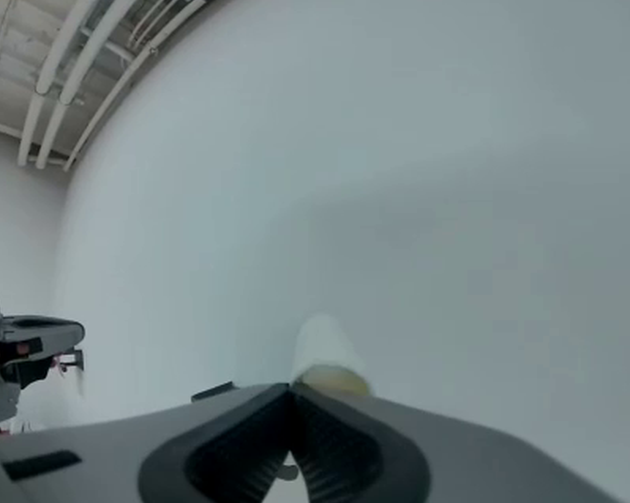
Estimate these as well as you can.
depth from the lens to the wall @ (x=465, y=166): 27.0 centimeters
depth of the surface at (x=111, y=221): 70.0 centimeters
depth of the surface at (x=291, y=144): 38.8 centimeters
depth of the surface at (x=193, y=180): 49.2 centimeters
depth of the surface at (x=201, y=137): 51.4 centimeters
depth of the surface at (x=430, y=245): 27.4 centimeters
